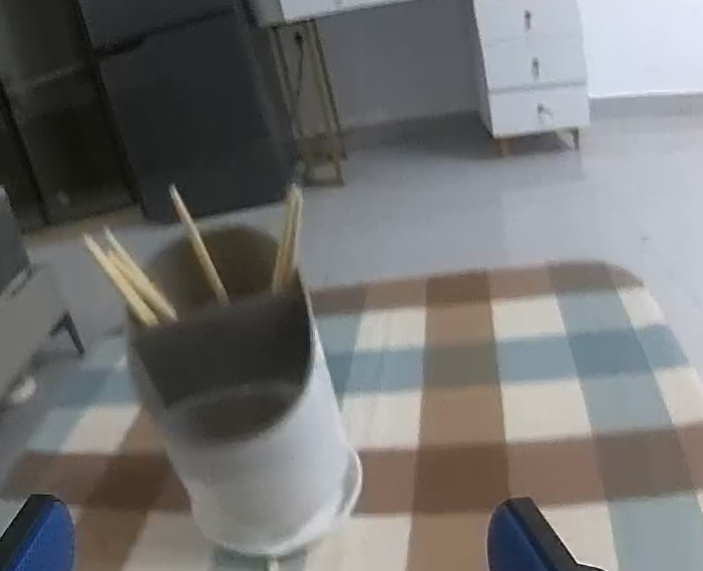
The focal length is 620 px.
- camera range to the spot at pixel [80, 535]: 39 cm
- camera-to-spot at pixel [694, 84] distance: 218 cm
- proximity winner the spot at pixel [123, 34] vs the spot at pixel [616, 438]: the spot at pixel [616, 438]
- the spot at pixel [67, 27] depth: 174 cm
- the spot at pixel [243, 439] depth: 30 cm
- camera-to-spot at pixel [378, 470] distance: 41 cm
- measured distance the spot at pixel [694, 84] to the spot at pixel [80, 535]: 263 cm
